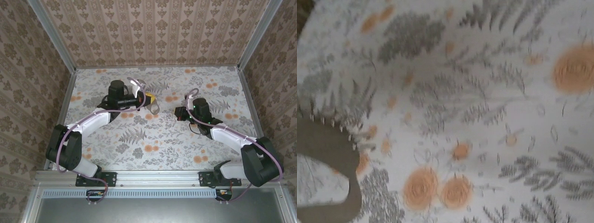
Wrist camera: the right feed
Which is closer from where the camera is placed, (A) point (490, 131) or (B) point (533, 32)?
(A) point (490, 131)

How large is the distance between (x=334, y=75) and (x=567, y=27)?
367mm

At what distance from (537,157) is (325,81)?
1.307 feet

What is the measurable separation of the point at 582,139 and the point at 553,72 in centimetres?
6.6

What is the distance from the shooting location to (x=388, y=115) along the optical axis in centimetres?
35.5

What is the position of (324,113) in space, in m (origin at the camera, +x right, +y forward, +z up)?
(-0.184, 0.453, -0.003)

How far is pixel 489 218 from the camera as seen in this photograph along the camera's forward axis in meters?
0.22

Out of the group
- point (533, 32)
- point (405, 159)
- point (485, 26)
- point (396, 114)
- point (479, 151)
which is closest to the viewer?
point (479, 151)

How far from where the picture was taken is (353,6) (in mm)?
573

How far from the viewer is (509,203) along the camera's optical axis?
21.6 centimetres

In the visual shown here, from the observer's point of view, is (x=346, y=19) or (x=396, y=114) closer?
(x=396, y=114)

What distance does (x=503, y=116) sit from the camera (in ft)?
0.84

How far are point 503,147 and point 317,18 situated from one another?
583 mm

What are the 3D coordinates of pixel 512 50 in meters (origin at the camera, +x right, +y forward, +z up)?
(0.064, 0.286, 0.058)

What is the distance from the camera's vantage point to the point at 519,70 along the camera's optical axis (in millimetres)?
269

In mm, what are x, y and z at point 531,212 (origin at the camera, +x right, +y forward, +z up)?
(61, 203, -72)

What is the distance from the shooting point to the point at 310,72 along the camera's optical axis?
559mm

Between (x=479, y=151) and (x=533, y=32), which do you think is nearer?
(x=479, y=151)

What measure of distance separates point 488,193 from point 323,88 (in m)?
0.37

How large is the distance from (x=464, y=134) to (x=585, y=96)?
10.7 cm

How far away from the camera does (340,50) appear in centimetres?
52.1

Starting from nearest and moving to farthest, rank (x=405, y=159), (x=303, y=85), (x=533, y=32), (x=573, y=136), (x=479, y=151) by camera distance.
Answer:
(x=573, y=136) → (x=479, y=151) → (x=533, y=32) → (x=405, y=159) → (x=303, y=85)

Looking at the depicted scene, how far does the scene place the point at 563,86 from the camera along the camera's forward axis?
23.6 cm
